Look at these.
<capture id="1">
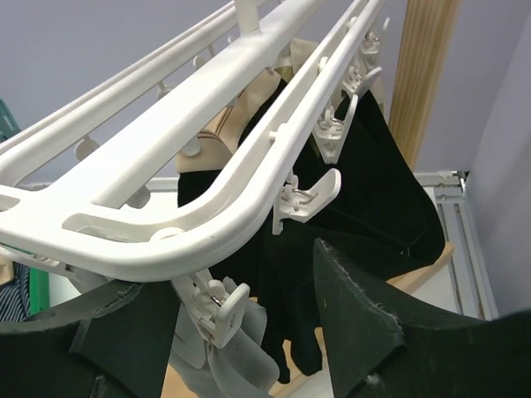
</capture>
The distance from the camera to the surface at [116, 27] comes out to 568 mm.
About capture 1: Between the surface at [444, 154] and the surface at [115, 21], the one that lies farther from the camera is the surface at [444, 154].
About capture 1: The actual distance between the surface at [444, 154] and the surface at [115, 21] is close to 634 mm.
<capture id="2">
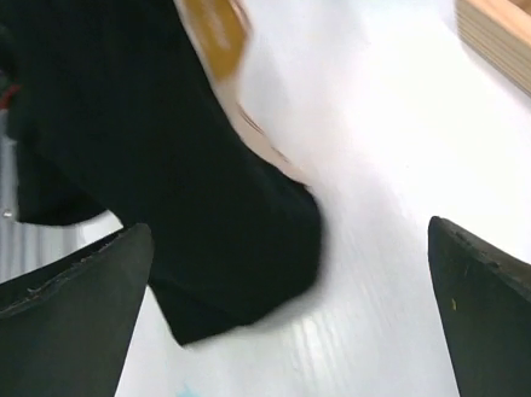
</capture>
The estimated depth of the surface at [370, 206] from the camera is 321 mm.
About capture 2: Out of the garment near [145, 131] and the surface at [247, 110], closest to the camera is the garment near [145, 131].
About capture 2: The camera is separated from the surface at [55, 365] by 98 mm.
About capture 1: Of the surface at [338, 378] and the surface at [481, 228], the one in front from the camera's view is the surface at [338, 378].
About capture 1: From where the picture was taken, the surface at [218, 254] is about 105 mm away.
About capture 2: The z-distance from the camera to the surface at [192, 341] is 341 mm.
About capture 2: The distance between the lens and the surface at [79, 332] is 107 mm.
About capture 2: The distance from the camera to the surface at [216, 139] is 241 mm.
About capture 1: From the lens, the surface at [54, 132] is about 175 mm away.
